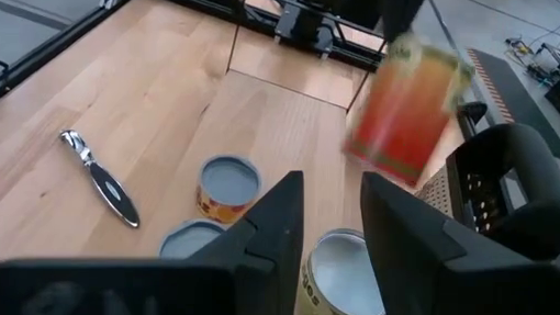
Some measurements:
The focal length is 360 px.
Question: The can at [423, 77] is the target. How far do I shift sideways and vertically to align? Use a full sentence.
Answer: Depth aside, aligning with the can at [423, 77] needs a move of 7.5 cm right and 0.6 cm up.

